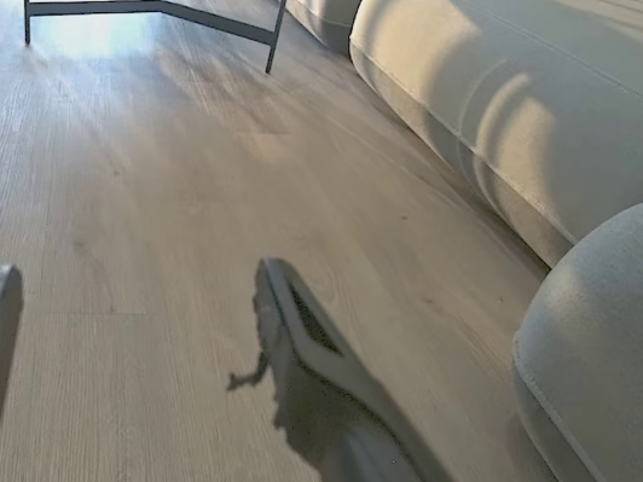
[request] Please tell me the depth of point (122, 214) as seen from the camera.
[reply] about 0.980 metres
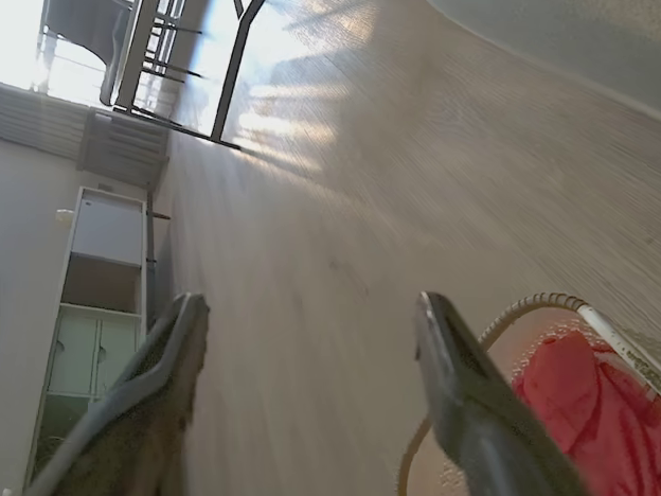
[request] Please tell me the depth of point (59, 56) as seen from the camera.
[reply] about 3.569 metres
